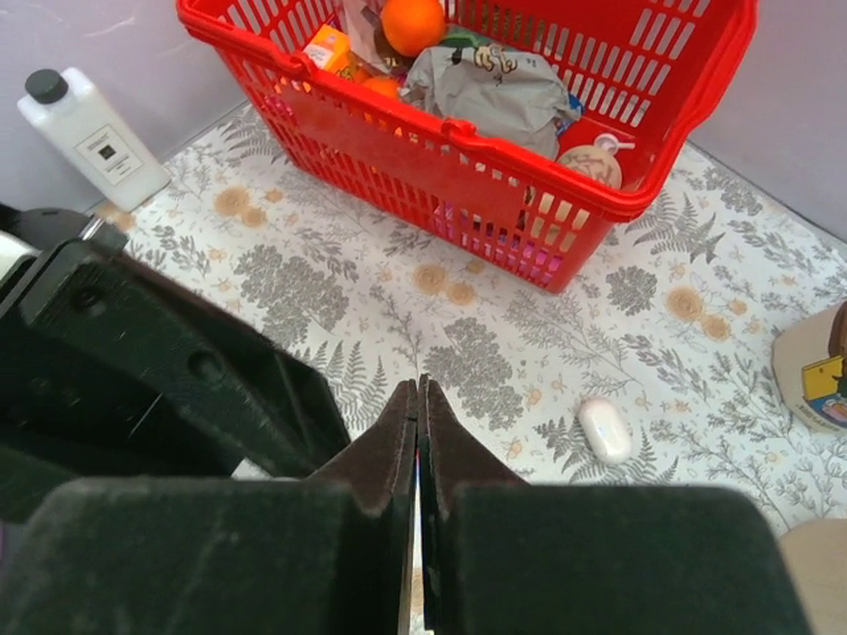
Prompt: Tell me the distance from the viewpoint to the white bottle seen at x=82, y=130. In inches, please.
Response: Around 21.7in.

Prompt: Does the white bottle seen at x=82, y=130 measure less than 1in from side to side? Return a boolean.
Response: false

